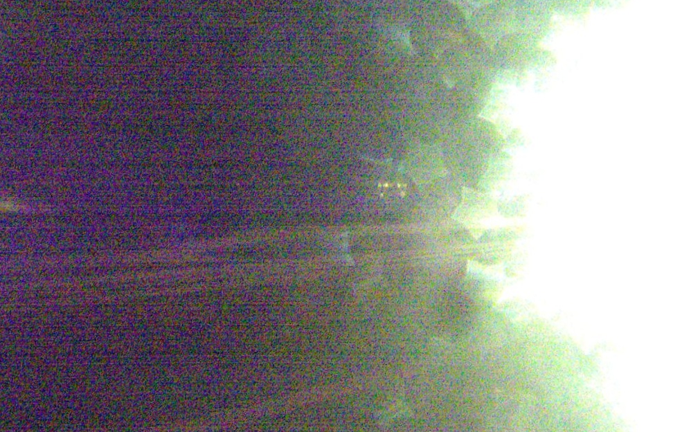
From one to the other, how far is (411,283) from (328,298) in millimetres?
1845

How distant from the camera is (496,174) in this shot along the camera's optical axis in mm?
29172

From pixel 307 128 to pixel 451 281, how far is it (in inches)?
539

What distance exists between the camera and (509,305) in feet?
33.6

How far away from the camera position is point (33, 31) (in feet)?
35.1

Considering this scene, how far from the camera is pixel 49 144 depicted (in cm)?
1177

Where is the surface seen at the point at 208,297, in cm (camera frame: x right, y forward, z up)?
(-195, 970, -112)

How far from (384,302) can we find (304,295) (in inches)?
47.7

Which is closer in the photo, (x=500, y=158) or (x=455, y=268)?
(x=455, y=268)

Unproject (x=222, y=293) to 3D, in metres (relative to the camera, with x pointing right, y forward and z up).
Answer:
(-1.73, 9.56, -1.04)

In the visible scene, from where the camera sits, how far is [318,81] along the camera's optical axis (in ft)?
74.0

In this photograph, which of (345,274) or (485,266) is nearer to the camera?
(345,274)

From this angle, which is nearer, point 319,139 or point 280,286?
point 280,286

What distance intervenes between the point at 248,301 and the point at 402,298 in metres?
2.39

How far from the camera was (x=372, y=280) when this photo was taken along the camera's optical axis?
10.6 meters

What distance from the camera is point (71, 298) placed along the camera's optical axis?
688 centimetres

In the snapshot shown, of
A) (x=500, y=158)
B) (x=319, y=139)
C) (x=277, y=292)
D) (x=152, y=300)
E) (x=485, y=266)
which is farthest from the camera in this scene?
(x=500, y=158)

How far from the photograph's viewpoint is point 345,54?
78.5ft

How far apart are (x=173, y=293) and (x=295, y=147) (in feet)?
50.5

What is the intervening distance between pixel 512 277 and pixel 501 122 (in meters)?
17.0

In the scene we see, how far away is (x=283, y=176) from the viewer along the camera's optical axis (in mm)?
27368

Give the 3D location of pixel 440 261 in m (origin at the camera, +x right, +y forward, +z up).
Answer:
(1.56, 11.81, -0.72)

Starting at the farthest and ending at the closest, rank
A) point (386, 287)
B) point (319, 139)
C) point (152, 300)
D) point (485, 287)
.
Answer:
point (319, 139)
point (485, 287)
point (386, 287)
point (152, 300)
